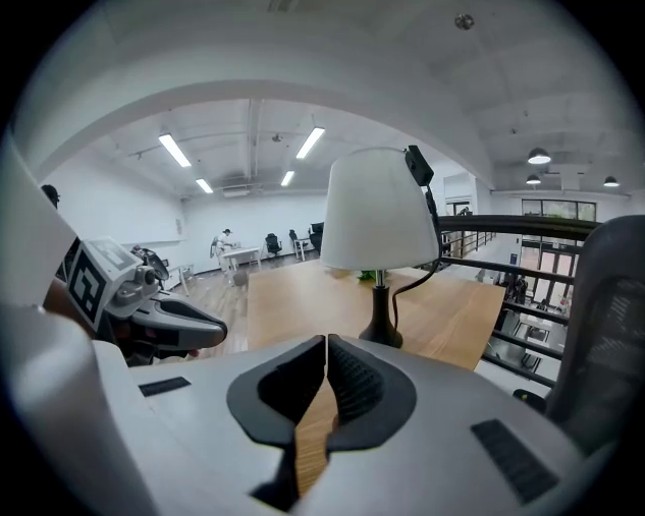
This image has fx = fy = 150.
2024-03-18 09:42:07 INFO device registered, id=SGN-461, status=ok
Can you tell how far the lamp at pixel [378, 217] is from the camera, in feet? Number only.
0.6
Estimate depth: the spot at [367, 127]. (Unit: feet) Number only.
10.8
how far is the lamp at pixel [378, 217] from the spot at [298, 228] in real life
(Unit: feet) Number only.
20.8
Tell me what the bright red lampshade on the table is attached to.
The lampshade is white, not red; it's on a dark base.
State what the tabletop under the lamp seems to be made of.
The tabletop seems to be made of light-coloured wood.
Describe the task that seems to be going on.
A gripper seems to be approaching a table lamp, perhaps to handle or operate it.
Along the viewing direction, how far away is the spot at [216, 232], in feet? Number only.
17.5
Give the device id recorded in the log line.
SGN-461
